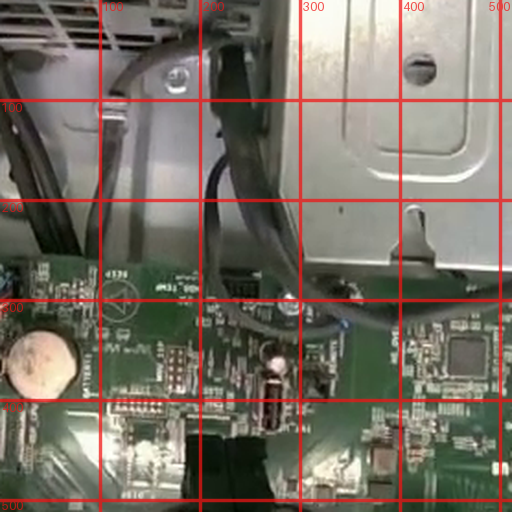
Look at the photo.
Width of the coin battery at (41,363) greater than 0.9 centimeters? Yes.
